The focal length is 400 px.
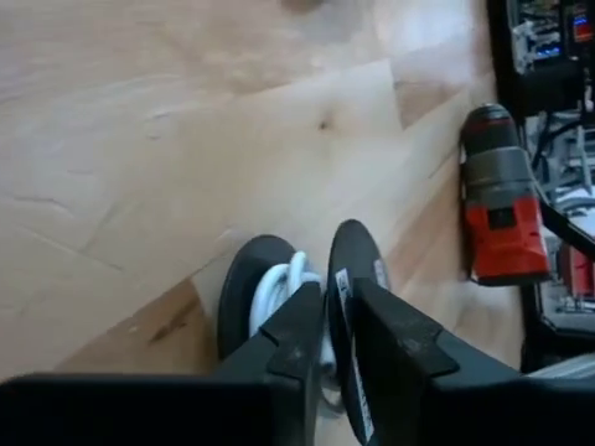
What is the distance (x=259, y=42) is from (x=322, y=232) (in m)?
0.080

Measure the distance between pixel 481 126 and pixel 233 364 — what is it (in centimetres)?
34.4

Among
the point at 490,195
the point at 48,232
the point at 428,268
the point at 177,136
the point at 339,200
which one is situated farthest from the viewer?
the point at 490,195

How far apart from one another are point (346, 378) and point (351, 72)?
6.17 inches

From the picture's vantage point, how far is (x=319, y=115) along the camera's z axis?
6.94 inches

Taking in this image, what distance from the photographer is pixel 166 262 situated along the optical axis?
0.367ft

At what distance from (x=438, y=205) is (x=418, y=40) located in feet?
0.389

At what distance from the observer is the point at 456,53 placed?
360 mm

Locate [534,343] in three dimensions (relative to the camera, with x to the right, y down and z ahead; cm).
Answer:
(35.4, 18.0, 59.5)

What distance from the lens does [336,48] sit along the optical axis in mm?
190

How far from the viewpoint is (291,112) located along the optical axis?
0.527ft

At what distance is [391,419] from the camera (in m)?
0.068

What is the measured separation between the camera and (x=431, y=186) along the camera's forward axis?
0.293m

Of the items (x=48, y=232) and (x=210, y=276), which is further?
(x=210, y=276)

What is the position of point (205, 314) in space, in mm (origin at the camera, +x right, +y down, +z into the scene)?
(-28, 28, 122)

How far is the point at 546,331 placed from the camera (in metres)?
0.593

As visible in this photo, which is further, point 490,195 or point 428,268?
point 490,195
